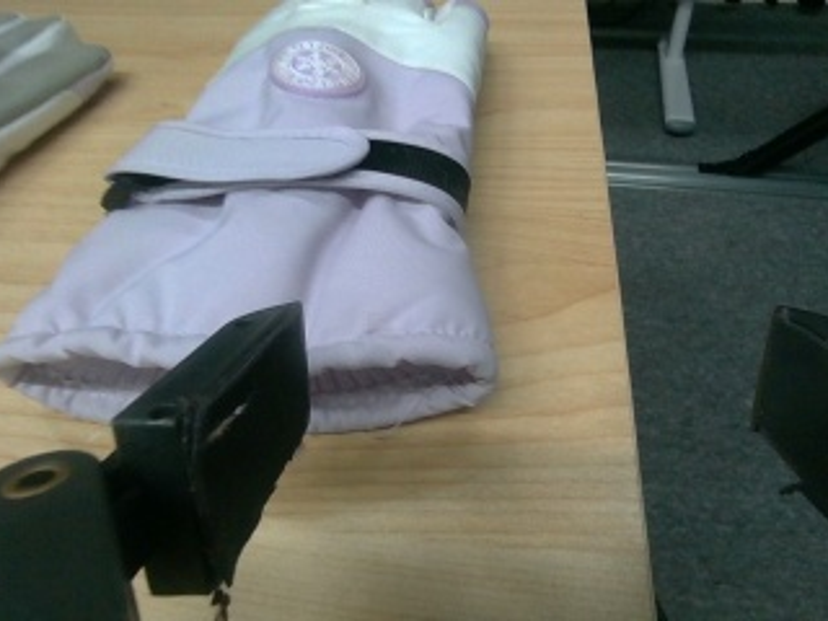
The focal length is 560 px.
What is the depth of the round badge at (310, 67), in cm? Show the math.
Actual size ≈ 2.8 cm
Opposite edges: (272, 67), (360, 67)
Size in pixels = 360 - 272 = 88 px
Distance from the camera = focal length × actual size / size in pixels = 560 × 2.8 / 88 = 17.8 cm
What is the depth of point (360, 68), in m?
0.19
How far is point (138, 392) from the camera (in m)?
0.13
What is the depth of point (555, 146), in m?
0.22
